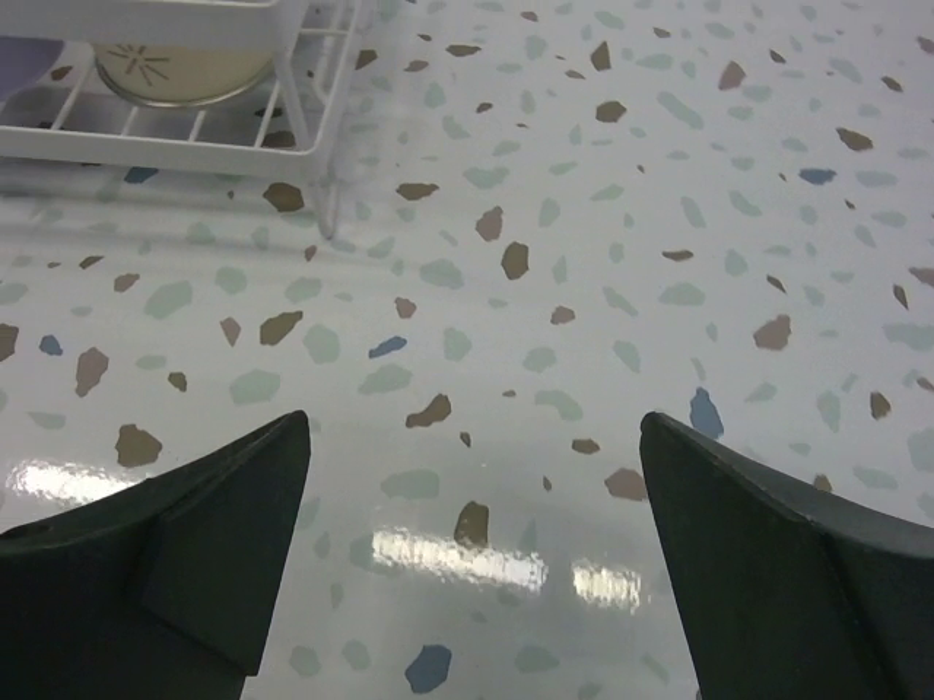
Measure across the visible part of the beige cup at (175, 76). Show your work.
Physical size ≈ 6.2 cm
Edge pixels: (100, 73), (257, 81)
Apparent size = √((257 − 100)² + (81 − 73)²) = 157 px
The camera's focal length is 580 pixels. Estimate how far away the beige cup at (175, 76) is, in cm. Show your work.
Distance from the camera = focal length × physical size / apparent size = 580 × 6.2 / 157 = 22.9 cm
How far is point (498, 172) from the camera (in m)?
0.281
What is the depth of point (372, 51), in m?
0.319
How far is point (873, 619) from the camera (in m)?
0.062
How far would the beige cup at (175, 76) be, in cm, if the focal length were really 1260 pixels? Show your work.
Distance from the camera = focal length × physical size / apparent size = 1260 × 6.2 / 157 = 49.8 cm
